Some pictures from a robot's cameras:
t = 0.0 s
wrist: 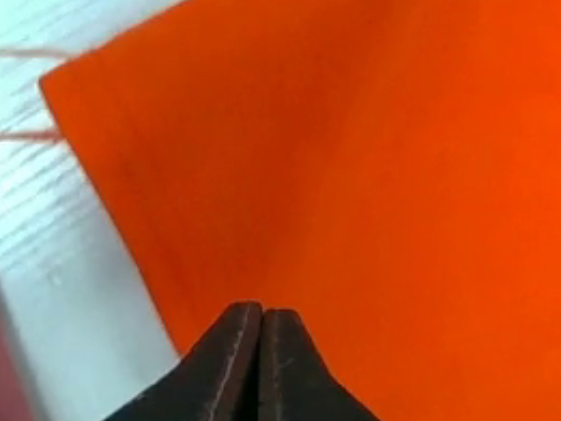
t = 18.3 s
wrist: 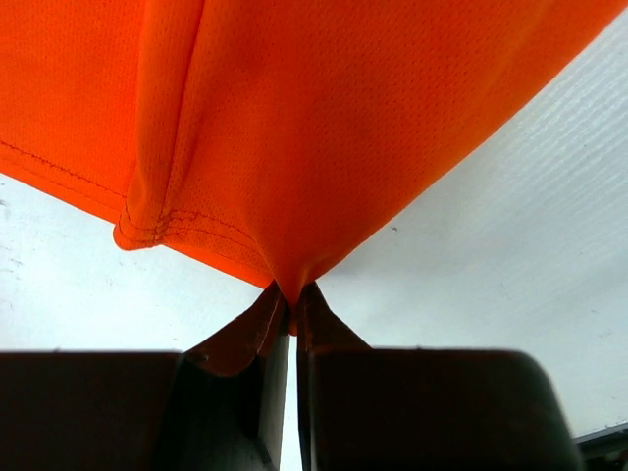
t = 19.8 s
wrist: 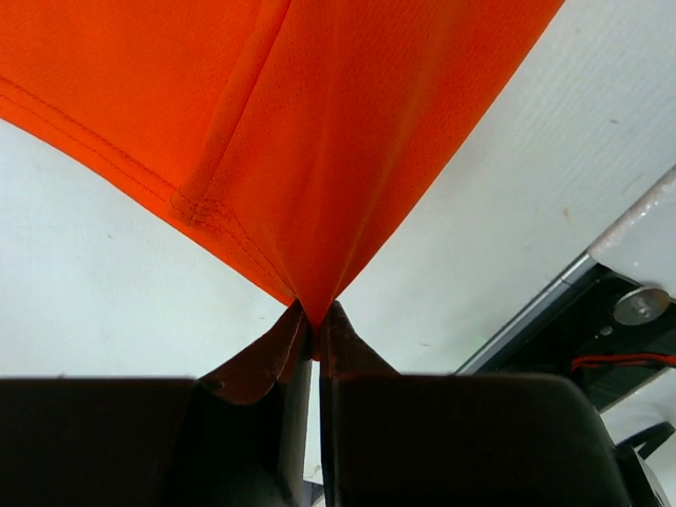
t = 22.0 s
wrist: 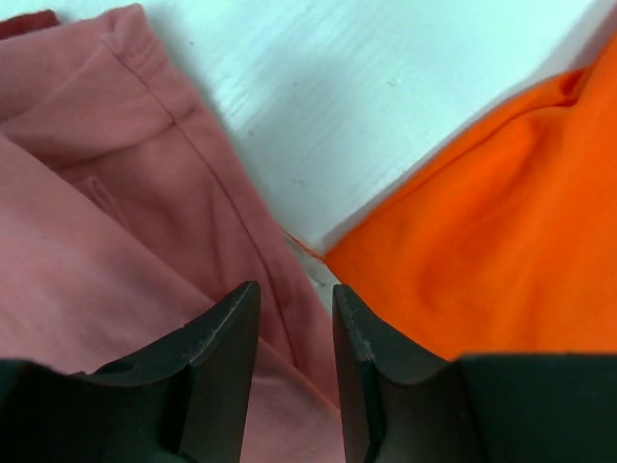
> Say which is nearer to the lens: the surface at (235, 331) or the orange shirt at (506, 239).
The surface at (235, 331)
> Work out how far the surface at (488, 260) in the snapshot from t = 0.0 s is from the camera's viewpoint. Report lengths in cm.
About 24.1cm
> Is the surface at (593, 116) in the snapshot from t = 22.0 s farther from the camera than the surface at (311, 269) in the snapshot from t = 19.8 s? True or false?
True
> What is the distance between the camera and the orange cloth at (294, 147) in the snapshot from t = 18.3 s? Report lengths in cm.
About 11.6cm
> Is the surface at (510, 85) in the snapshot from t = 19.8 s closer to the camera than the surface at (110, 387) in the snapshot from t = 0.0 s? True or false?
True
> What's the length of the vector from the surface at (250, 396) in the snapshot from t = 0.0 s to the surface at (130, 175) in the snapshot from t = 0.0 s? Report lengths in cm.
About 12.8cm
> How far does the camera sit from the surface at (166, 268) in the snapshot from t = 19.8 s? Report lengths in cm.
About 24.5cm
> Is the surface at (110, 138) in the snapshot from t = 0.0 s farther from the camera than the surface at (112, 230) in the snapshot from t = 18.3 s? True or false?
True
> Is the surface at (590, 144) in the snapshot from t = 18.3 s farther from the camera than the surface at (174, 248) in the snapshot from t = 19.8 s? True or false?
False
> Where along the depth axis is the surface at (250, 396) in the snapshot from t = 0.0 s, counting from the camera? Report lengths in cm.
About 10.6cm
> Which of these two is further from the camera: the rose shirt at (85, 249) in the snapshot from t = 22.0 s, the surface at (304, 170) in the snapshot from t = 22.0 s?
The surface at (304, 170) in the snapshot from t = 22.0 s
